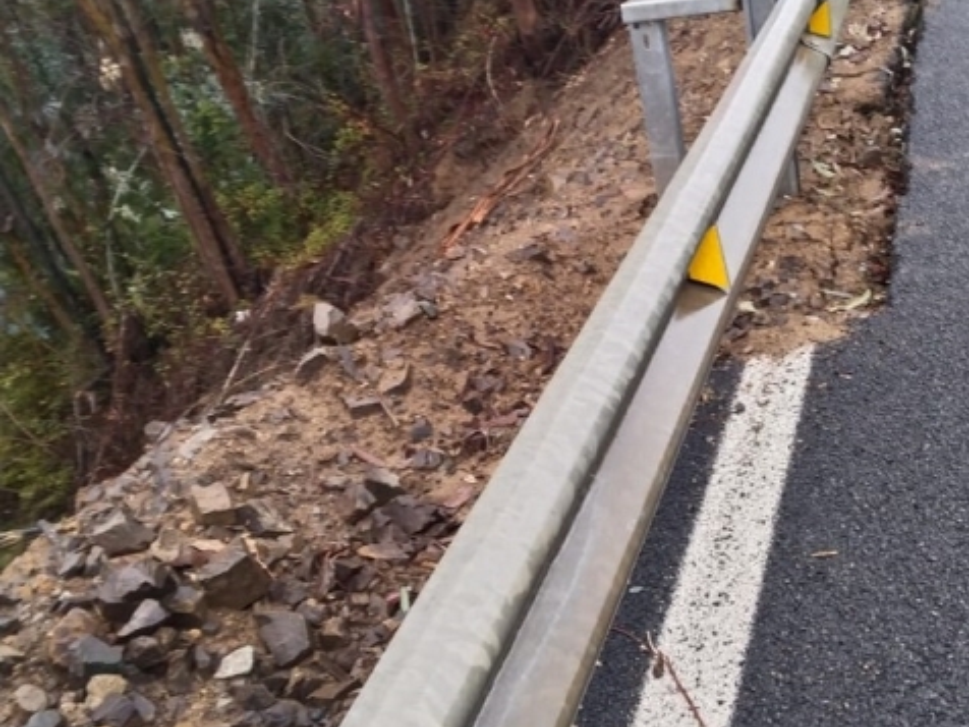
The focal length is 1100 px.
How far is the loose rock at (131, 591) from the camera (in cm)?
255.9
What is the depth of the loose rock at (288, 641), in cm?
250.4
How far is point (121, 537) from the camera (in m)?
2.814
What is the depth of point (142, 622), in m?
2.500
